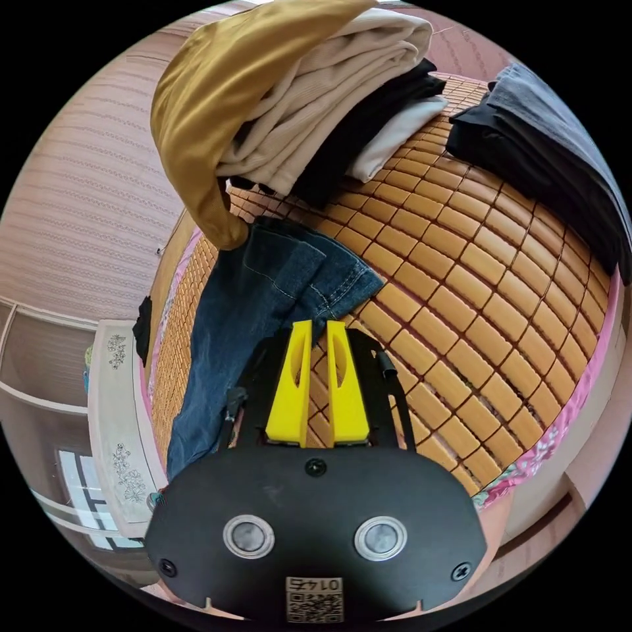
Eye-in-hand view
- front-most of the point at (394, 278), the point at (286, 231): the point at (394, 278)
- range to the point at (212, 230): 12.8 cm
- more remote of the point at (157, 342) and the point at (440, 278): the point at (157, 342)
- nearer the camera, the point at (191, 267) or the point at (178, 211): the point at (191, 267)
- distance between the point at (440, 278) and the point at (394, 278): 4.0 cm
